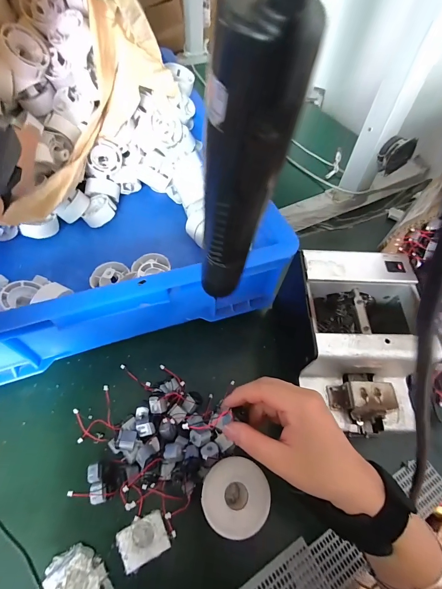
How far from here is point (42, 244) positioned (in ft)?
1.585

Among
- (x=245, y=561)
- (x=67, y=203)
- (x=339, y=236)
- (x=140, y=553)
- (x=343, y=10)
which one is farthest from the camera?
(x=343, y=10)

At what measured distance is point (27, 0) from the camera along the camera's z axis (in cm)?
39.9

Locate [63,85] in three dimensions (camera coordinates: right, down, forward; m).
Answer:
(-0.227, -0.301, 0.432)

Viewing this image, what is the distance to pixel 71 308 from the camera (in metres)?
0.283

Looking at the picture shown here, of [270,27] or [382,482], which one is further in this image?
[382,482]

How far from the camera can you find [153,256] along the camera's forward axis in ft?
1.467

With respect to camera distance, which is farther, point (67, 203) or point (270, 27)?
point (67, 203)

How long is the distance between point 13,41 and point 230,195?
1.451 ft

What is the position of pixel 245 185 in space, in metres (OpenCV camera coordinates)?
(0.012, -0.054, 0.149)

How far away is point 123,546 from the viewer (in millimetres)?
304

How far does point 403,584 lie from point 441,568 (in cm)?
3.0

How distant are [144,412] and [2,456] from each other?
0.157 m

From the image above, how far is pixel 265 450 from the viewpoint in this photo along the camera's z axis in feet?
0.752

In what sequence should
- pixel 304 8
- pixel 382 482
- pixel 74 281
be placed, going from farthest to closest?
pixel 74 281
pixel 382 482
pixel 304 8

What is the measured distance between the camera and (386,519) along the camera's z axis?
21.4 centimetres

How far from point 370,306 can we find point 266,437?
0.732 feet

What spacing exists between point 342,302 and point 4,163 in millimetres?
379

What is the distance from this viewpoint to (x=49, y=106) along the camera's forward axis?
17.92 inches

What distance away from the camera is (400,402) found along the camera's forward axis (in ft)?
1.053

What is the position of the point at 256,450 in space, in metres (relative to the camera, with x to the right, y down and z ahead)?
(0.027, 0.120, 0.230)

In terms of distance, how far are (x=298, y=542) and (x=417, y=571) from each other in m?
0.130

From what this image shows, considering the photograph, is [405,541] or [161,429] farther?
[161,429]
